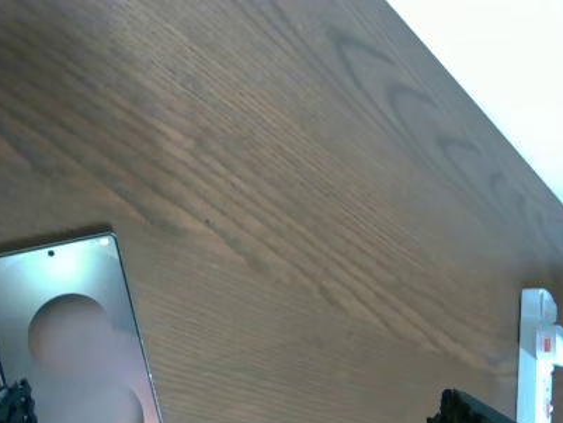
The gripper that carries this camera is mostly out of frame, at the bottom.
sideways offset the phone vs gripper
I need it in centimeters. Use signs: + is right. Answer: -10.3
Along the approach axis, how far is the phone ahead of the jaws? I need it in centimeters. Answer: 14.0
